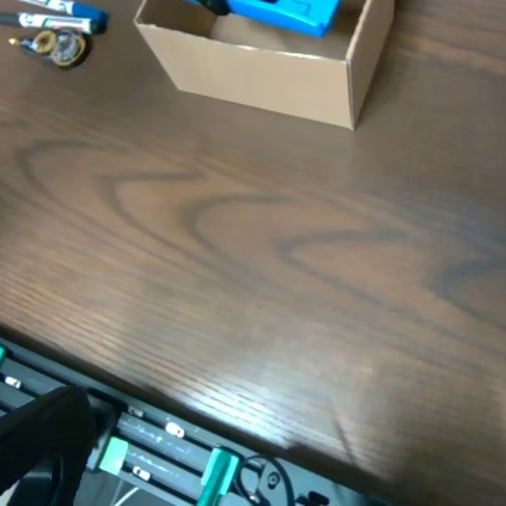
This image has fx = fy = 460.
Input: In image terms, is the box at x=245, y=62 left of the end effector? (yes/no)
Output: Yes
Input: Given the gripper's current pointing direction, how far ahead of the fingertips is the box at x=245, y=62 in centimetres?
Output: 34.1
